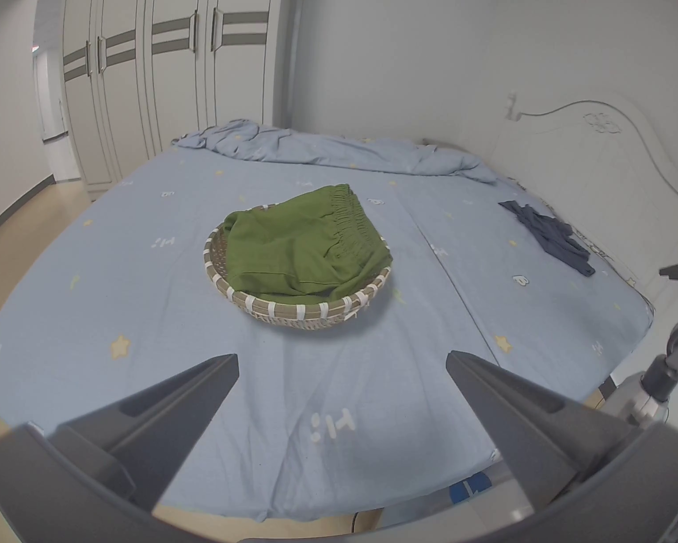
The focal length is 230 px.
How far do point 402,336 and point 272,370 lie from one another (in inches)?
7.54

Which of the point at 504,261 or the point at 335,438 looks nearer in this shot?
the point at 335,438

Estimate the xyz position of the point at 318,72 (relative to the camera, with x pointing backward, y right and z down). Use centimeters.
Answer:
(-129.4, -15.9, -144.3)

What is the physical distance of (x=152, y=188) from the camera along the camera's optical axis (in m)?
0.56

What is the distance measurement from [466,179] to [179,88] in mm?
1667

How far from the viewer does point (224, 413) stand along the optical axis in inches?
8.72

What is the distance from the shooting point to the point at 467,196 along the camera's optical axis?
0.82 m

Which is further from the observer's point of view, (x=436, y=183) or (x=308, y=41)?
(x=308, y=41)

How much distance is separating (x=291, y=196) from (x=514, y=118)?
1586mm

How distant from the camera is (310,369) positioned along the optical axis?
0.28 metres

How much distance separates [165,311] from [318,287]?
24.1 cm

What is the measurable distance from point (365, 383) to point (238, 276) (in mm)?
201

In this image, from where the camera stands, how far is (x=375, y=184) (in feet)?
2.45

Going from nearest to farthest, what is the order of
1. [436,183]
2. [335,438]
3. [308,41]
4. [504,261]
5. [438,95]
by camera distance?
[335,438]
[504,261]
[436,183]
[308,41]
[438,95]

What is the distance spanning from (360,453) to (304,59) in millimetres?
1993

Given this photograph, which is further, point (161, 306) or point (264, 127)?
point (264, 127)

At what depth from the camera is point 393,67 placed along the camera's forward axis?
4.266ft

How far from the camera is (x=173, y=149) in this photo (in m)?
0.83

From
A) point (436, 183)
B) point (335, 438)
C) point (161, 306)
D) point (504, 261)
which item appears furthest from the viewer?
point (436, 183)

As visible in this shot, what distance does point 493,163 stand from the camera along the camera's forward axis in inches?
53.01

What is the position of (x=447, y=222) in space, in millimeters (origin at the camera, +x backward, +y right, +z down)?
(-618, 317, -138)

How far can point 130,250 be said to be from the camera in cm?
37.0

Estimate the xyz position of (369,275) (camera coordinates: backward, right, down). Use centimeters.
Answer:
(-31.5, 4.2, 0.6)
